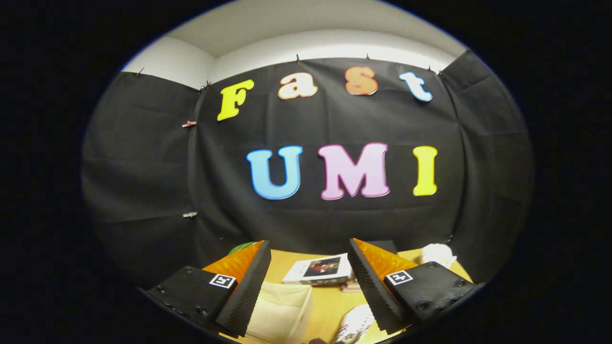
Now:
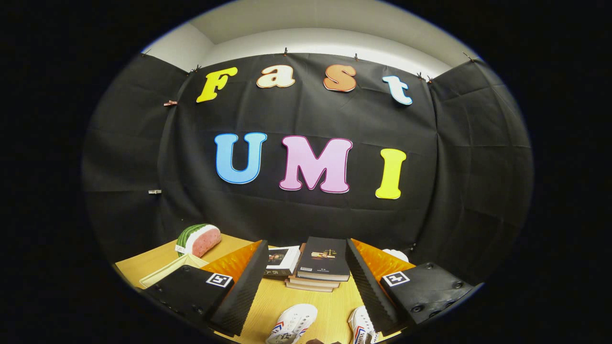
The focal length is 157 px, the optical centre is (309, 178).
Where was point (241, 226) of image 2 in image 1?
[287, 240]
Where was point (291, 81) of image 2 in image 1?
[314, 89]
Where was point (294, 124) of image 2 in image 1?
[327, 134]
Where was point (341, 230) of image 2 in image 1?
[385, 232]
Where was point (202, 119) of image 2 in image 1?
[228, 137]
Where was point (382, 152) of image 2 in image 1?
[415, 150]
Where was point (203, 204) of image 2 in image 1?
[244, 222]
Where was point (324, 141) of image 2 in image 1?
[359, 147]
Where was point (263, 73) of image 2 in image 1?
[282, 84]
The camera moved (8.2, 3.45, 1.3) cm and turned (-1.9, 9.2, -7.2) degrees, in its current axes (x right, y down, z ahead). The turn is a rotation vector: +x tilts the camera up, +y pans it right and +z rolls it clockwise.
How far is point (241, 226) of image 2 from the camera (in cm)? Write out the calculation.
In image 1: (287, 240)
Lens distortion: too large to triangulate
Estimated depth ≈ 83.6 cm
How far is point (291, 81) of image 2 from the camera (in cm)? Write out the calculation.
In image 1: (314, 89)
Lens distortion: too large to triangulate
Estimated depth ≈ 79.2 cm
